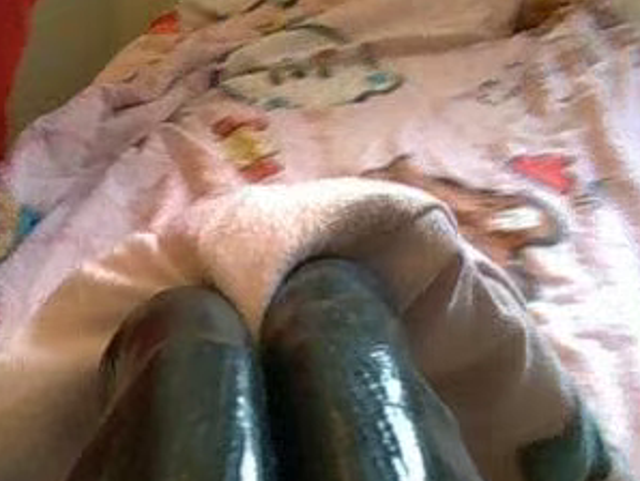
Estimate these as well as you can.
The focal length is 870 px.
What's the distance from my viewpoint to the surface at <104, 164> (inches)? -> 31.7
Who's closer to the camera, the surface at <233, 366> or the pink blanket at <432, 123>? -> surface at <233, 366>
The surface at <630, 267> is how far from the camera (inches)? -> 28.5
Which of the surface at <385, 35> and the surface at <338, 351> is at the greater distance from the camera? -> surface at <385, 35>
Checking: how far is the surface at <157, 235> from my camera right now (inches)? -> 4.1
How far off is the surface at <422, 185> from whoever took this picture (inches)? -> 32.1
